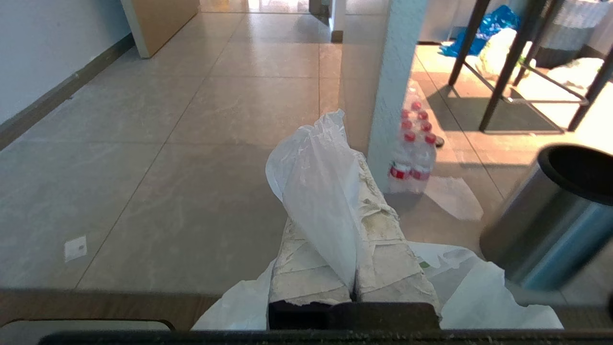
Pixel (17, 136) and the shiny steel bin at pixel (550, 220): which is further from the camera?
pixel (17, 136)
